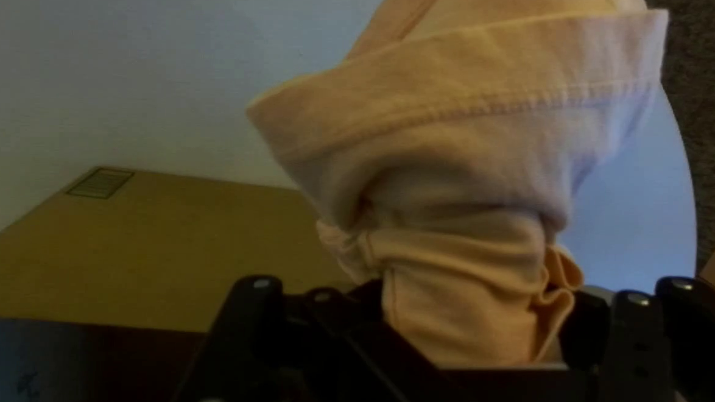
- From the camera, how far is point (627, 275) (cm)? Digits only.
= 62.5
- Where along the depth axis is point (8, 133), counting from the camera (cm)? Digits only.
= 48.1
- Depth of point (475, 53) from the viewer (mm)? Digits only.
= 118
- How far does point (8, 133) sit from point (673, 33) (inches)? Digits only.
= 58.1
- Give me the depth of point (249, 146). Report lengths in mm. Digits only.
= 510
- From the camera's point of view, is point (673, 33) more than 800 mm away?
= yes
